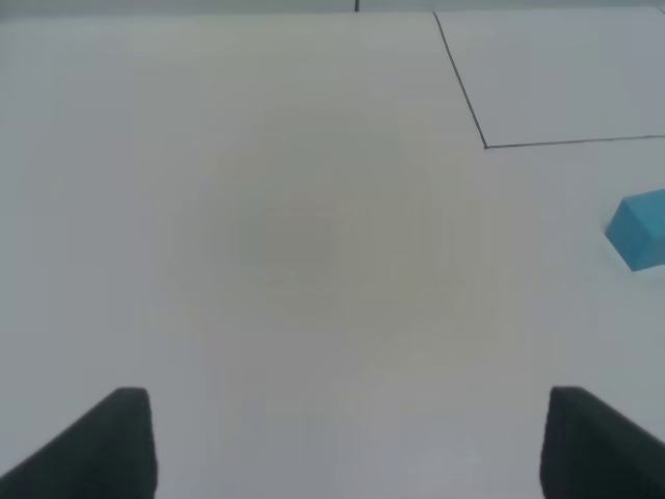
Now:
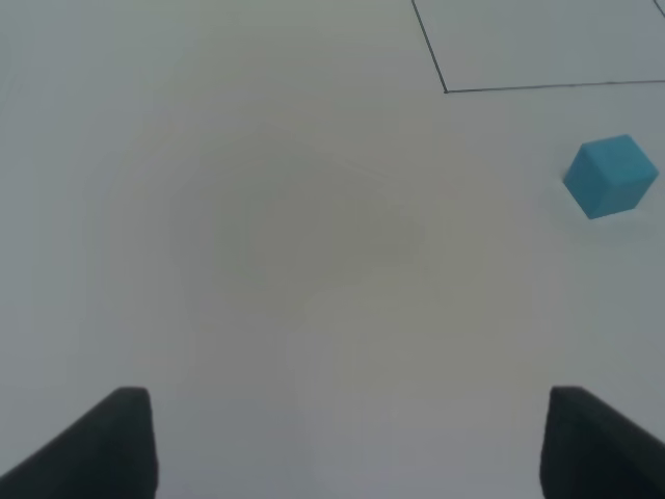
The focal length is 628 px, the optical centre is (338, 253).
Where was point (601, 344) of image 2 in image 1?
[646, 397]
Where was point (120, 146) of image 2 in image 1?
[177, 200]
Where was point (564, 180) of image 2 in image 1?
[606, 231]
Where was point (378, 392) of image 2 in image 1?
[423, 441]
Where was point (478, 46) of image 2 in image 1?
[517, 102]
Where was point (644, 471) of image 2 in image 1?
on the gripper
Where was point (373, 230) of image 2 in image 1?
[416, 280]
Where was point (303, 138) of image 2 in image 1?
[348, 192]
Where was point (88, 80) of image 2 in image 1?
[148, 140]
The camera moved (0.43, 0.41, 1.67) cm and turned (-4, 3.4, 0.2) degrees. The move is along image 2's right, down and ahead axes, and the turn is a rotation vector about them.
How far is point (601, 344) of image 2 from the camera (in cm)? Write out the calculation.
Same point in image 1: (646, 397)
Lens distortion: small
Corrected for the turn = (646, 397) rotated by (4, -3.4, -0.2) degrees = (598, 347)
Parallax in x = 598 - 601 = -3 px, too small to triangulate
Depth ~ 39.2 cm
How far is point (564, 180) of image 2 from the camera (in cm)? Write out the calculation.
Same point in image 1: (606, 231)
Lens distortion: small
Corrected for the turn = (606, 231) rotated by (4, -3.4, -0.2) degrees = (564, 187)
Parallax in y = 187 - 180 = 7 px, too small to triangulate
Depth ~ 47.6 cm
